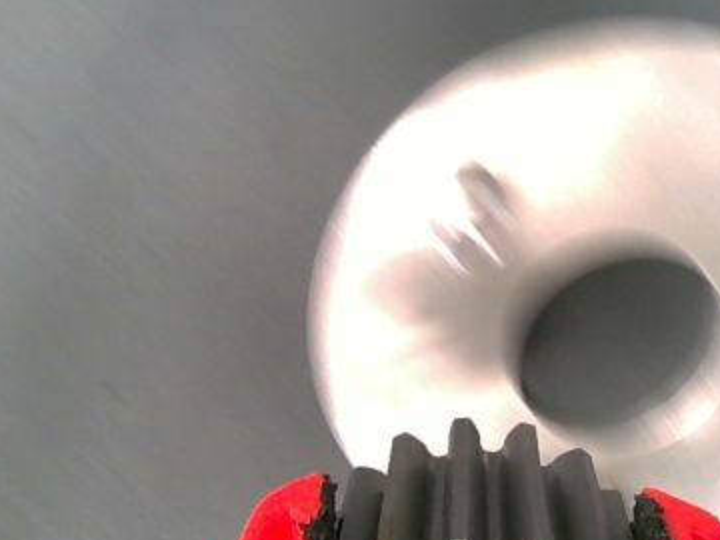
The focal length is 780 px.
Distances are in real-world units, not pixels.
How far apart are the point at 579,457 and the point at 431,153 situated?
0.256 ft

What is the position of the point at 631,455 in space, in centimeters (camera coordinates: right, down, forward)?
(6.5, 4.4, 18.0)

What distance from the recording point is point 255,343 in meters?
0.18

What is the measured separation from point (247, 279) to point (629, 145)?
0.08 metres

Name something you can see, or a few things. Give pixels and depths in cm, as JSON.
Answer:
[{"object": "bare pin", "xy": [479, 211], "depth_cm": 15.9}, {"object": "disc", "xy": [413, 285], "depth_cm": 16.5}]

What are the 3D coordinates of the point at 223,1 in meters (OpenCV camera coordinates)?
(-0.026, -0.050, 0.151)

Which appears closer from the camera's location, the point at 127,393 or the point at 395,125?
the point at 395,125

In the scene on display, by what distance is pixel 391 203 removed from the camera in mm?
158

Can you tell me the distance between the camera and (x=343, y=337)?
0.17 metres

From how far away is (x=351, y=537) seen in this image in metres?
0.09

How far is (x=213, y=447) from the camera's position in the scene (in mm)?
186

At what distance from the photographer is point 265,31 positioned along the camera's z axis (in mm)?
153

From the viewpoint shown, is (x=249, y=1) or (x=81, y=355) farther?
(x=81, y=355)

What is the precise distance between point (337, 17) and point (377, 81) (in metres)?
0.01

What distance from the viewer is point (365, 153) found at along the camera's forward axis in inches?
6.33

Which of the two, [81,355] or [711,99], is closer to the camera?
[711,99]

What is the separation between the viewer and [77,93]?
157mm

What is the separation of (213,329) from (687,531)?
0.389 ft
